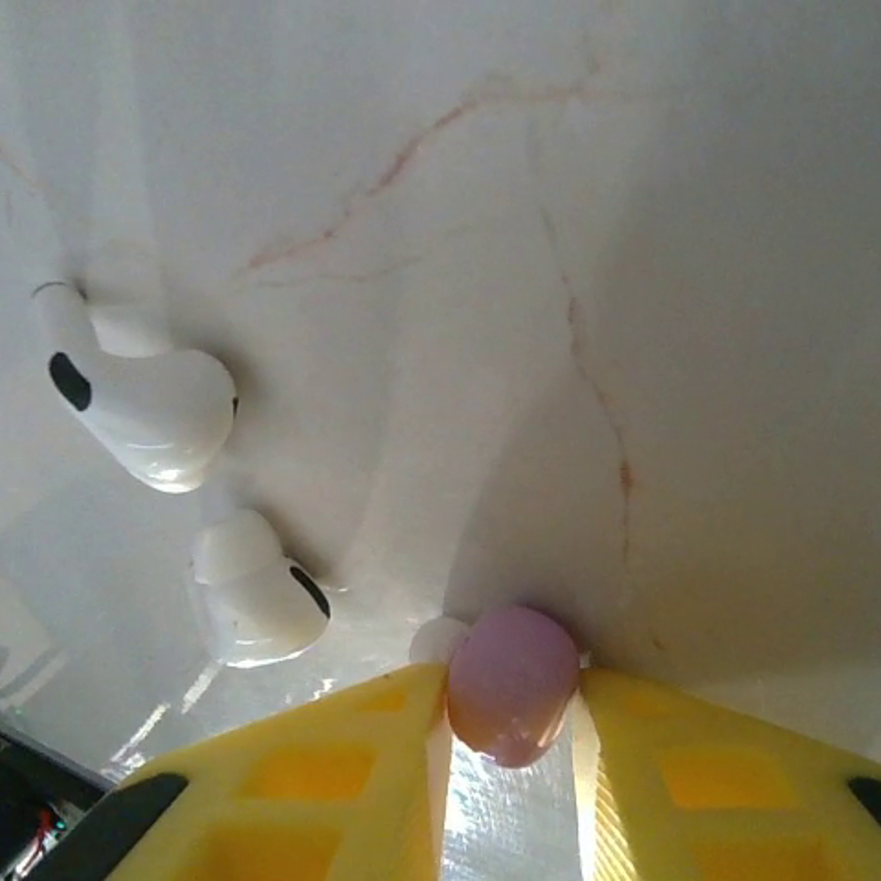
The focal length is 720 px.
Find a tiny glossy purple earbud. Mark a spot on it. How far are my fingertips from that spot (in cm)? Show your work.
Where the fingertips would meet: pixel (515, 698), depth ≈ 9.4 cm
Tiny glossy purple earbud: pixel (511, 674), depth ≈ 7.9 cm
Forward = object depth - fingertip depth = 7.9 - 9.4 = -1.5 cm
Right of the fingertips ≈ -0.1 cm
Down from the fingertips ≈ -0.8 cm
Distance = √(forward² + right² + down²) = √((-1.5)² + (-0.1)² + (-0.8)²) = 1.7 cm
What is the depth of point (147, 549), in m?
0.133
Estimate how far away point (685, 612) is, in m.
0.074
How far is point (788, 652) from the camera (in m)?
0.071
